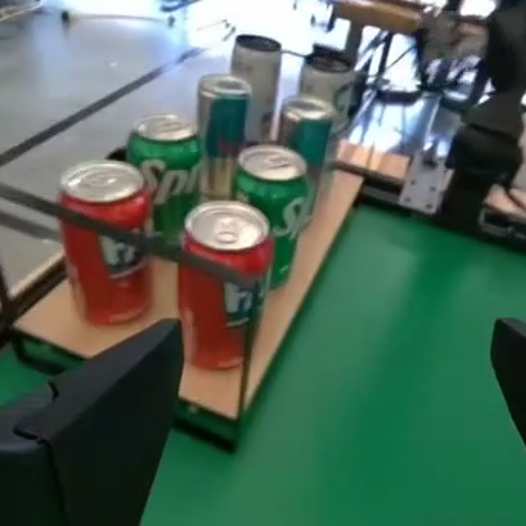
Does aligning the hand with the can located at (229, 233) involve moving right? No
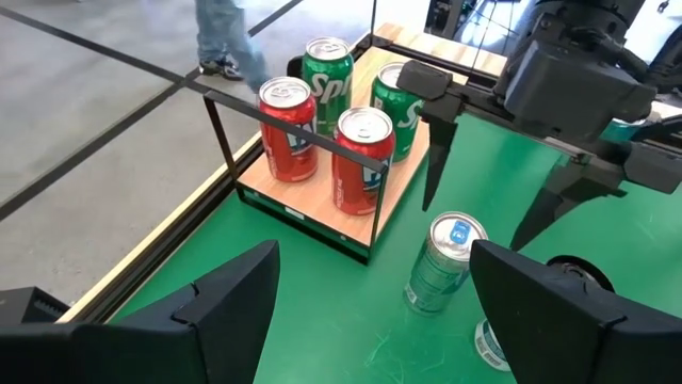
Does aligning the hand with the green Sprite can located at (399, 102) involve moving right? Yes
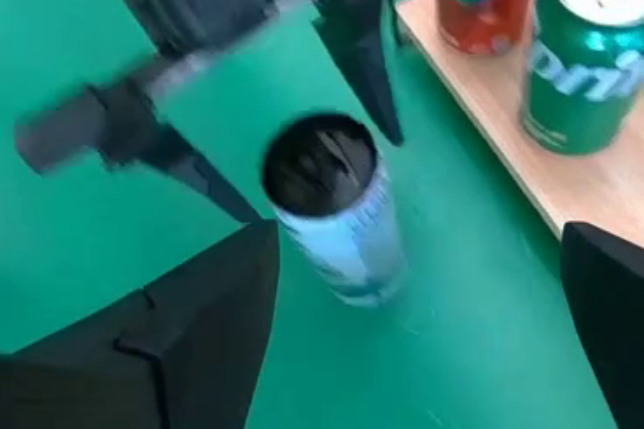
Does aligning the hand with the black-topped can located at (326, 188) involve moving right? No
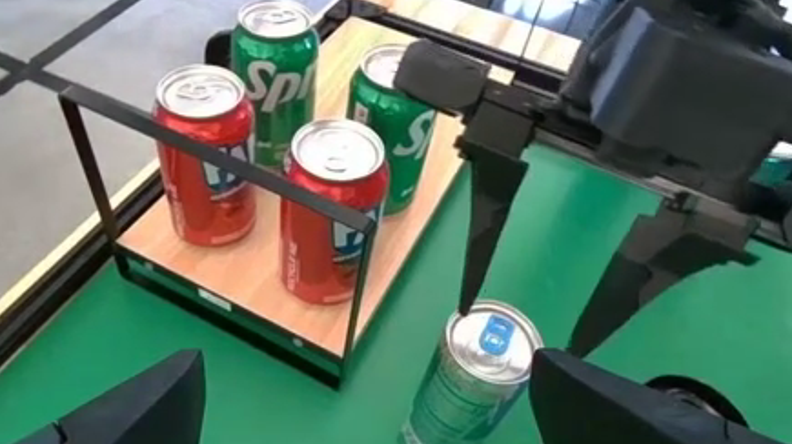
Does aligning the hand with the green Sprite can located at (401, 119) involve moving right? Yes
